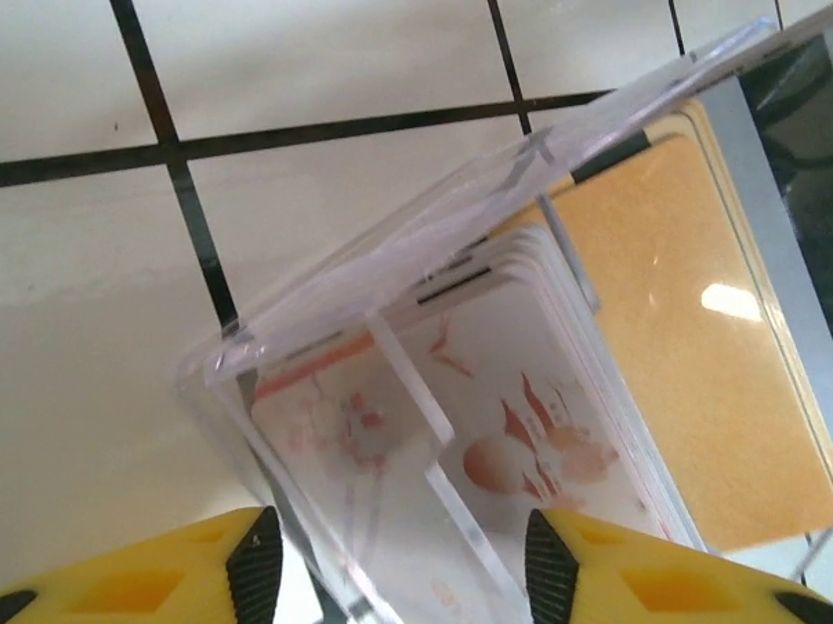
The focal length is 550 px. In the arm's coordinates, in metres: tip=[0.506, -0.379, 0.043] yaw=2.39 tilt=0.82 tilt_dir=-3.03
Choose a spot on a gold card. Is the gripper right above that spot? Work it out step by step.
Gold card: at (688, 361)
Spot straight below the gripper: (386, 527)
Offset right in the image ≈ 0.043 m
Offset up in the image ≈ 0.030 m
Image right, in the arm's axes = (cos(yaw), sin(yaw)) = (cos(2.39), sin(2.39)) = (-0.731, 0.683)
Image up, in the arm's axes = (-sin(yaw), cos(yaw)) = (-0.683, -0.731)
Move = offset right · image right + offset up · image up = 0.043 · (-0.731, 0.683) + 0.030 · (-0.683, -0.731) = (-0.052, 0.007) m
Goal = tip + move = (0.506, -0.379) + (-0.052, 0.007) = (0.454, -0.372) m
Length of the move = √((-0.052)² + 0.007²) = 0.052 m
Lined up (within 0.02 m)? 0.052 ≥ 0.02, so no
